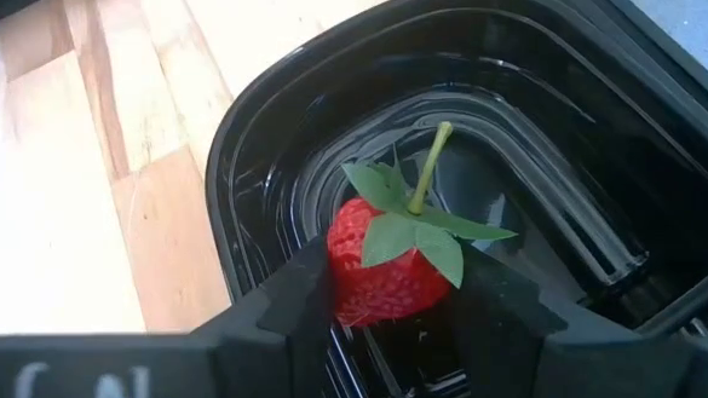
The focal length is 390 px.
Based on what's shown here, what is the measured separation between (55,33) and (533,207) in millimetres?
290

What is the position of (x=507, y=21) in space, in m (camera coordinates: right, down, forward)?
(0.055, -0.063, 0.139)

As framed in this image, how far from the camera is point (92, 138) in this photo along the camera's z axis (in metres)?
0.21

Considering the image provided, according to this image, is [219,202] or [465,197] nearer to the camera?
[219,202]

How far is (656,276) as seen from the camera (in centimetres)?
13.0

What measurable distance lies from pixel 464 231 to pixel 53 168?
8.56 inches

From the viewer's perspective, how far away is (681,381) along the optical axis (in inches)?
1.47

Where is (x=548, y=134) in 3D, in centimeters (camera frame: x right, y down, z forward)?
(7.4, -2.4, 14.9)

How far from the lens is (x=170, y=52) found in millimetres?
218

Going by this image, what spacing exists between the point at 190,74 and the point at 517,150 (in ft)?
0.55

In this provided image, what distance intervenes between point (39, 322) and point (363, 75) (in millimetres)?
184

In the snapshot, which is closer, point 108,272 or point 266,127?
point 266,127

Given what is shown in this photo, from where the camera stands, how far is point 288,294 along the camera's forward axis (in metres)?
0.07

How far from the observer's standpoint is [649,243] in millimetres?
135

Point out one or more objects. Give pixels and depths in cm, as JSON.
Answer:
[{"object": "red strawberry", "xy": [378, 271], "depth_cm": 9.3}]

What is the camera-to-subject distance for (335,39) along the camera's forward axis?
14.2cm

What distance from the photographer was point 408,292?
95 millimetres

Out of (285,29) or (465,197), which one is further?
(285,29)
